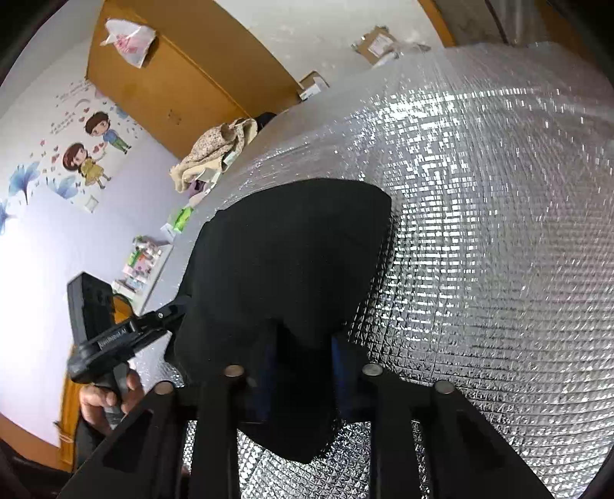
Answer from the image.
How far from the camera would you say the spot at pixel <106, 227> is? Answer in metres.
1.132 metres
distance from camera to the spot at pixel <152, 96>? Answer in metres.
0.922 metres
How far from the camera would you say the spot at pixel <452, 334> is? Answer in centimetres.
9.5 centimetres
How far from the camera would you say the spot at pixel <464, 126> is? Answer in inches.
5.8 inches
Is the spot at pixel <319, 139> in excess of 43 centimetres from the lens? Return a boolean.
False
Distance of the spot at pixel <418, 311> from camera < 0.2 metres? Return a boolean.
True
